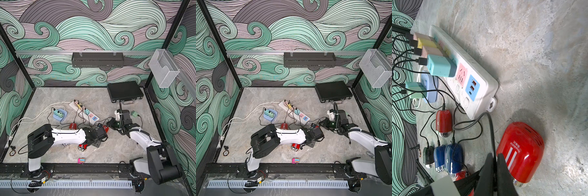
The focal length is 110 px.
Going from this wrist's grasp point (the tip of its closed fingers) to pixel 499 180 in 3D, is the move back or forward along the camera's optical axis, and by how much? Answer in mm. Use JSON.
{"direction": "back", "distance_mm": 28}

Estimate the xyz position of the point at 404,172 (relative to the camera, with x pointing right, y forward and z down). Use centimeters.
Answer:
(-48.3, 63.7, 39.4)

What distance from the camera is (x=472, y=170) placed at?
0.814 feet

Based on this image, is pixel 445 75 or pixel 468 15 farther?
pixel 468 15

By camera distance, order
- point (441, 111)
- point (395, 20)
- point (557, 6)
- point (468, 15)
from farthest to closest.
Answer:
point (395, 20) → point (441, 111) → point (468, 15) → point (557, 6)

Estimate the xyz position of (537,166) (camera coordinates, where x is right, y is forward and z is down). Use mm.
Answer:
(57, 130, 76)

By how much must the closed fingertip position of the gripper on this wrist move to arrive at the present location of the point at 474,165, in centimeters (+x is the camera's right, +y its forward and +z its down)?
(-3.6, 14.6, 8.8)

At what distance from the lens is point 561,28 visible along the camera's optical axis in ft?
0.399

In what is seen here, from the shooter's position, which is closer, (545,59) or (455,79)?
(545,59)

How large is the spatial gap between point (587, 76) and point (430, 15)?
0.511 metres

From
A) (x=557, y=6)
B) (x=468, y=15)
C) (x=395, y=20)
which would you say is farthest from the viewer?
(x=395, y=20)

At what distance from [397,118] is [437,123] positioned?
19.19 inches

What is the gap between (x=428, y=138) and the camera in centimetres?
48.0

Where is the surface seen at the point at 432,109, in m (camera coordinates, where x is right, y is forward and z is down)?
(-0.214, 0.418, 0.039)

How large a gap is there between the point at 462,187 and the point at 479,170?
39 millimetres

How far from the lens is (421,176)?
0.588 m

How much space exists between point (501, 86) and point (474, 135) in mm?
120

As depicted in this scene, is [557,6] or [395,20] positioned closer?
[557,6]

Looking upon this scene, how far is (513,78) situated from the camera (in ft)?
0.550

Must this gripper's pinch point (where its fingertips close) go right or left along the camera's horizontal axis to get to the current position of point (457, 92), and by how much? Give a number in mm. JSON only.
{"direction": "left", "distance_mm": 71}

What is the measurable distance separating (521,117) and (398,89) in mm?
747

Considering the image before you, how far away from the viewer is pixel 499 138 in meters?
0.191

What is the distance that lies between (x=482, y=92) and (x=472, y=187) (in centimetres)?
16.9

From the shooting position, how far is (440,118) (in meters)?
0.305

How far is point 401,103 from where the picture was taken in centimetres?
64.7

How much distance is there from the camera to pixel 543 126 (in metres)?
0.139

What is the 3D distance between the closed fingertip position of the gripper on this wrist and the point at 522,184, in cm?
7.4
